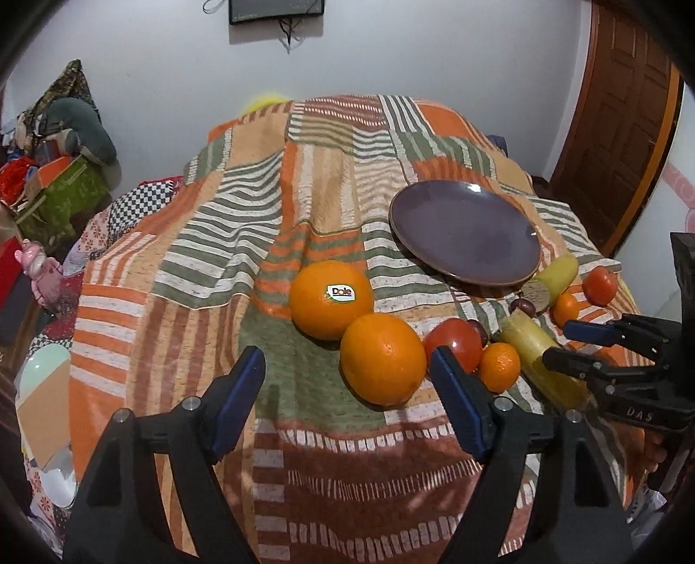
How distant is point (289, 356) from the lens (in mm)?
177

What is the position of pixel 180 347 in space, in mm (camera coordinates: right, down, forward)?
(-143, 58, 191)

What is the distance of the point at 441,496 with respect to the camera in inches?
4.53

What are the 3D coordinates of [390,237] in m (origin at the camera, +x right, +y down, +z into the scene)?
(0.045, -0.045, 0.281)

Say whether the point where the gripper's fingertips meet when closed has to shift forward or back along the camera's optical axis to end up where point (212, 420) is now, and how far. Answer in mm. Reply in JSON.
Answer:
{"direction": "back", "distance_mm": 66}

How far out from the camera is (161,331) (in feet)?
0.618

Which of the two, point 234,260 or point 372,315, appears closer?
point 372,315

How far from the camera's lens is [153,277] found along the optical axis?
0.660 feet

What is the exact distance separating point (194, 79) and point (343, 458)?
1.389 metres

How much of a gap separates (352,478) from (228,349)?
0.122 metres

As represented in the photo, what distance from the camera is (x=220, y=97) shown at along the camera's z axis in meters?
0.908

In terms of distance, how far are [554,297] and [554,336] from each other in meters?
0.038

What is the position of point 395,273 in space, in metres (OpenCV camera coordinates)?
(0.045, -0.007, 0.251)

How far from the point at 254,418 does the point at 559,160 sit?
8.031 feet

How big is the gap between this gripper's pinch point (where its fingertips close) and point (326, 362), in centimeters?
7.3

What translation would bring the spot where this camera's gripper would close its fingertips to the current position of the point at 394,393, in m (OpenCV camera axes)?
(0.028, 0.034, 0.020)

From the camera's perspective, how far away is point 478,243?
0.283 meters

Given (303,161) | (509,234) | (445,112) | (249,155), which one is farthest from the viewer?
(445,112)

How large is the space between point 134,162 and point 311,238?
4.581ft

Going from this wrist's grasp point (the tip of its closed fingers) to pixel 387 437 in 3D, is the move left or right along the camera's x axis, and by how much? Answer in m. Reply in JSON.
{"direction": "right", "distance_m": 0.025}

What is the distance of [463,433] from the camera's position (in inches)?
2.84

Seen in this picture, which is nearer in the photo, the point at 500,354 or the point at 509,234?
the point at 500,354

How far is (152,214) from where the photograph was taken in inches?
11.99

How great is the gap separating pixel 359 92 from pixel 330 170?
1033 millimetres

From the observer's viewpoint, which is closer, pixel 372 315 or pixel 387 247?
pixel 372 315

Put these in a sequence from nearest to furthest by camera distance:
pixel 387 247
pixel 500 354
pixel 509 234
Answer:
pixel 500 354 < pixel 387 247 < pixel 509 234

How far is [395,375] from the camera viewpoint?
147 mm
